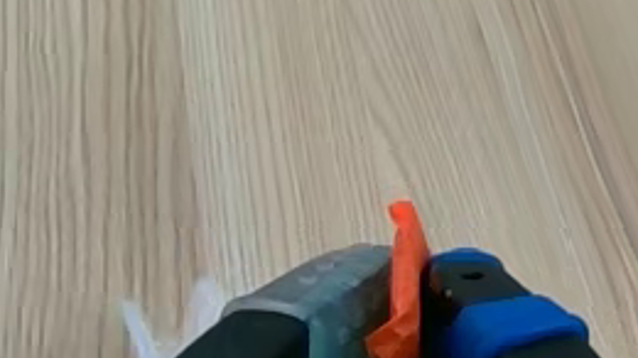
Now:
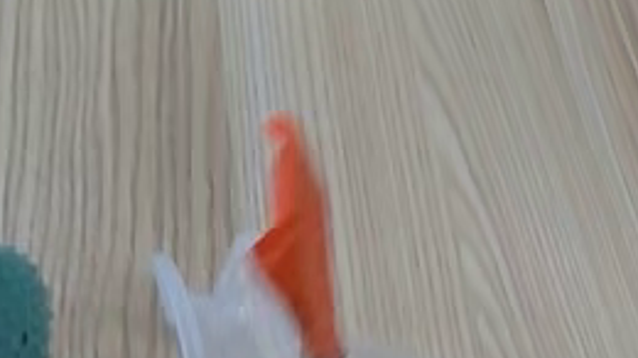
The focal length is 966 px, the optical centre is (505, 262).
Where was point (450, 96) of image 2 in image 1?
[400, 142]
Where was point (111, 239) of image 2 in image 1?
[85, 284]
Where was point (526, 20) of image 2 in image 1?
[471, 68]
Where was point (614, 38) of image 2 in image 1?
[554, 82]
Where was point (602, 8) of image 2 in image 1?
[542, 54]
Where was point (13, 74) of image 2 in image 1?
out of view
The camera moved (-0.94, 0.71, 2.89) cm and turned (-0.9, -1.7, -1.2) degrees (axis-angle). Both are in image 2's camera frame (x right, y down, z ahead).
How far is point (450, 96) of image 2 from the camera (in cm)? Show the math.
Match in image 1: (400, 142)
Lens distortion: small
Without the rotation = (400, 142) rotated by (0.9, 1.7, 1.2) degrees = (431, 125)
Parallax in y = 125 - 96 = 29 px
Pixels from centre = 125 - 262 = -137 px
Depth = (focal length * move down - pixels from centre * move ahead) / parallax = (966 * 0.71 - (-137) * 2.89) / 29 = (685.86 - (-395.93)) / 29 = 1081.79 / 29 = 37.3 cm
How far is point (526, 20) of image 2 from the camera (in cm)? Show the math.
Match in image 1: (471, 68)
Lens distortion: small
Without the rotation = (471, 68) rotated by (0.9, 1.7, 1.2) degrees = (504, 52)
Parallax in y = 52 - 20 = 32 px
Pixels from centre = 52 - 262 = -210 px
Depth = (focal length * move down - pixels from centre * move ahead) / parallax = (966 * 0.71 - (-210) * 2.89) / 32 = (685.86 - (-606.9)) / 32 = 1292.76 / 32 = 40.4 cm
